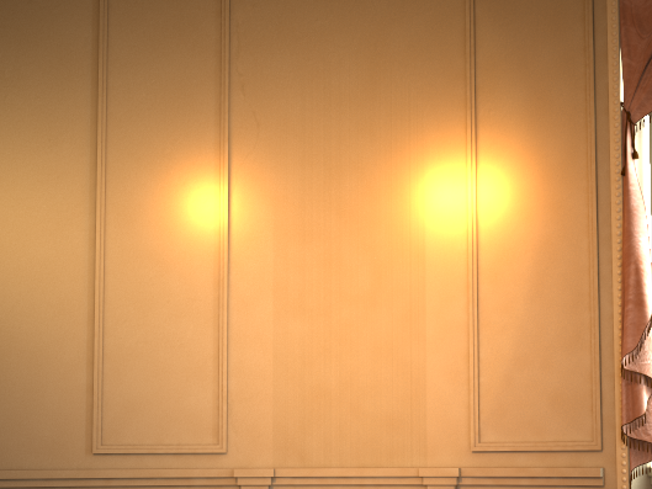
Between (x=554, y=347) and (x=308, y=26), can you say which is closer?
(x=554, y=347)

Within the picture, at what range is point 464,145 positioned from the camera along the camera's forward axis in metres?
5.88

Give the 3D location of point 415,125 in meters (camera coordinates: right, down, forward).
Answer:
(0.49, -0.64, 6.00)

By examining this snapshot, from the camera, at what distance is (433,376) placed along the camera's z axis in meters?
5.71

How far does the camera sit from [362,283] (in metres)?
5.93

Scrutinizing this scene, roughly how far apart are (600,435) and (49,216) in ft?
10.2

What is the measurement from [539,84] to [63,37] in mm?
2585

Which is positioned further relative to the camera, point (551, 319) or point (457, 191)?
point (457, 191)

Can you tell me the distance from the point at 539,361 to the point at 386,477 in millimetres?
1015

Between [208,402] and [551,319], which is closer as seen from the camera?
[551,319]

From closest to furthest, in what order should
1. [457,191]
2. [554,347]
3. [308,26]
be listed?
1. [554,347]
2. [457,191]
3. [308,26]

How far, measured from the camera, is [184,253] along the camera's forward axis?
19.9ft

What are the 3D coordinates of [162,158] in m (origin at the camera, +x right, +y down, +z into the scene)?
(-0.90, -0.46, 6.17)

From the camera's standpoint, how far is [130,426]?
5870 mm

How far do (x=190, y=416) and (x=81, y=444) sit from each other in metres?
0.58

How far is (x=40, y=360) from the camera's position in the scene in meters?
5.85

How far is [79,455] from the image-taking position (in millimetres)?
5801

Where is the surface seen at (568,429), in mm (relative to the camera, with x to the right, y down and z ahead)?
(1208, 915, 5323)

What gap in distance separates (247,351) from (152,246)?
0.77 meters

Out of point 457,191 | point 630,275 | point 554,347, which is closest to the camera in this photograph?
point 630,275

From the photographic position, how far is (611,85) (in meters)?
5.49

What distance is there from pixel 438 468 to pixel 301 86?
2242 mm

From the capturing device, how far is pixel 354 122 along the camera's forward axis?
20.0ft
